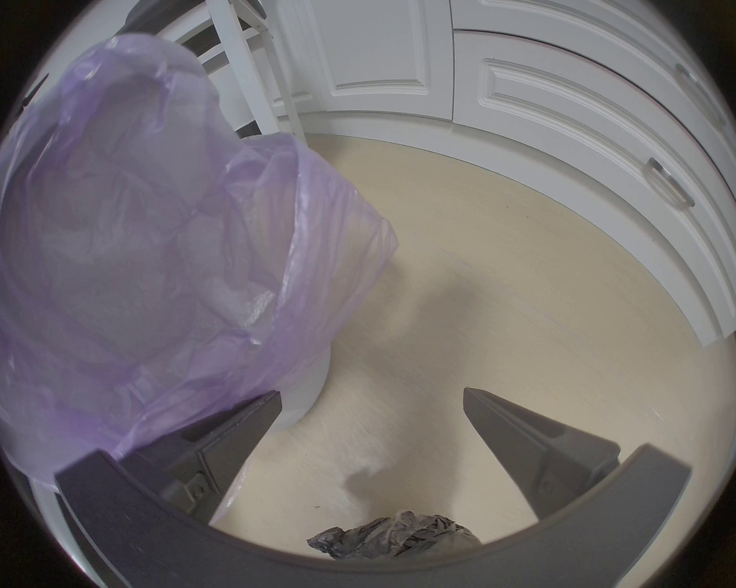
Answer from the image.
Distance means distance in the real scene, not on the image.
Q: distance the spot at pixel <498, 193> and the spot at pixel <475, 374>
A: Around 313 mm.
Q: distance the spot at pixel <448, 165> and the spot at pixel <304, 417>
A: Around 495 mm.
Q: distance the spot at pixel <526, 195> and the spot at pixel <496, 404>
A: Around 400 mm.
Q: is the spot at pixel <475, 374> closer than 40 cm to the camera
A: yep
